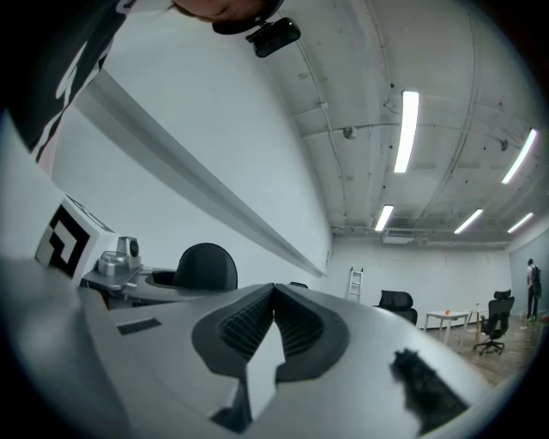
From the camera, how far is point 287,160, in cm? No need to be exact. 145 centimetres.
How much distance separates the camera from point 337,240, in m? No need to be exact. 4.65 metres.
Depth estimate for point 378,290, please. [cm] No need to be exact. 321 centimetres.
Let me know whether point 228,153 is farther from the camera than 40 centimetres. Yep.
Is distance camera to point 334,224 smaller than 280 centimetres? Nope.
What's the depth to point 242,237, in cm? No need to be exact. 108 centimetres.
